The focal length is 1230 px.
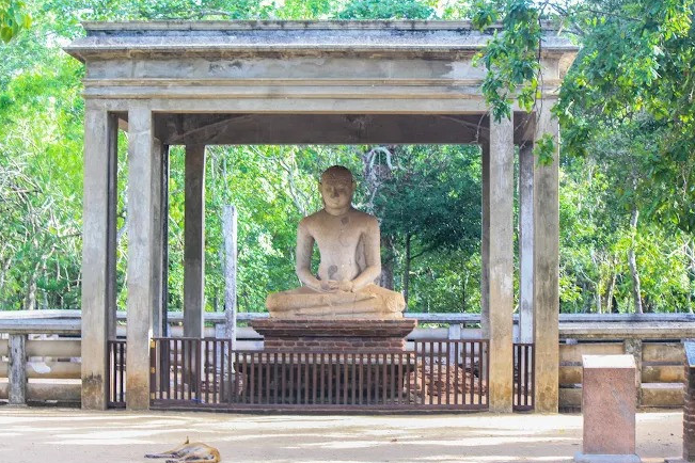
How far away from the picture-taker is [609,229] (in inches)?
978

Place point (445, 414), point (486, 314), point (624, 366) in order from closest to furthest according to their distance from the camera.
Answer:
point (624, 366)
point (445, 414)
point (486, 314)

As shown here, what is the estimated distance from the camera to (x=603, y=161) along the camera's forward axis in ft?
69.6

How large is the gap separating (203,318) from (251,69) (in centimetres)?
478

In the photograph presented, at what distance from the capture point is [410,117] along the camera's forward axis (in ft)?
55.7

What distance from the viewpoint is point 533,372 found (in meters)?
13.6

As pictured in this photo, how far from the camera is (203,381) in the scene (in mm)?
15228

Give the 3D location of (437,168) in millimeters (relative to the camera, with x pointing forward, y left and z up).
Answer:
(24506, -1788, 1266)

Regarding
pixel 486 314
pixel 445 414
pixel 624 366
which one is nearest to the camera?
pixel 624 366

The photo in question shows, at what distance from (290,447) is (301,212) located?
15459 mm

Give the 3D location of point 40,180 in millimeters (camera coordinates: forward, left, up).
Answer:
(25481, 6380, 1052)

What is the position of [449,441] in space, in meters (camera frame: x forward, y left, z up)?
(11.49, -0.96, -1.96)

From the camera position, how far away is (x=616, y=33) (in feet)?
37.8

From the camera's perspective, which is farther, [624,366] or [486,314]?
[486,314]

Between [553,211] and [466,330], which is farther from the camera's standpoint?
[466,330]

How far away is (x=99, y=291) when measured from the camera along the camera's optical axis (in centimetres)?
1373

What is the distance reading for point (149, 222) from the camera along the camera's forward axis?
1379 centimetres

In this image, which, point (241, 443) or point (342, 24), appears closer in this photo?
point (241, 443)

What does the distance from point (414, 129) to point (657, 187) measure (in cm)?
458

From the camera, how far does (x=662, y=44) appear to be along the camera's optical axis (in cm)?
1195

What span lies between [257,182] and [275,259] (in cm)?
404

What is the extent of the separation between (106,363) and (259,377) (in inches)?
68.4

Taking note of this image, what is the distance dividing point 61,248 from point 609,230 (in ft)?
37.3
